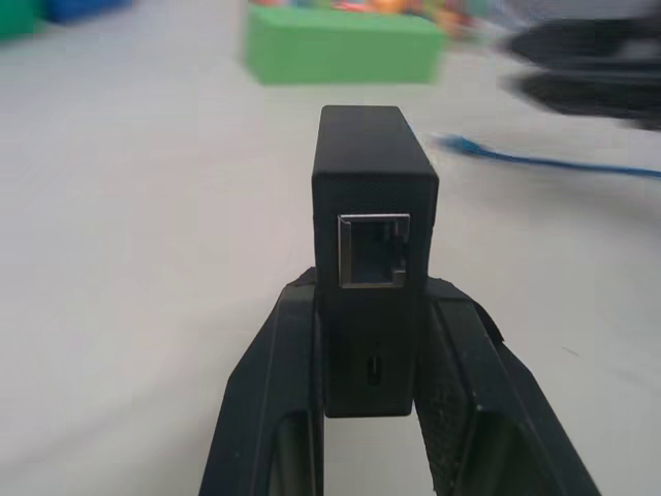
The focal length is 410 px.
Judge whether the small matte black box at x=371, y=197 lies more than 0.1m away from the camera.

No

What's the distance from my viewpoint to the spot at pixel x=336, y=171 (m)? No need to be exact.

0.07m

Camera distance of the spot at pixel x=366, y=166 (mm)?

70mm

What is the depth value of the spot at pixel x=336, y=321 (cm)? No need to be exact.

8cm

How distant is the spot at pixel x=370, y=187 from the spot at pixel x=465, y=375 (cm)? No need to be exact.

3cm

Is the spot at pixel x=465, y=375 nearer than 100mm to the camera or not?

Yes

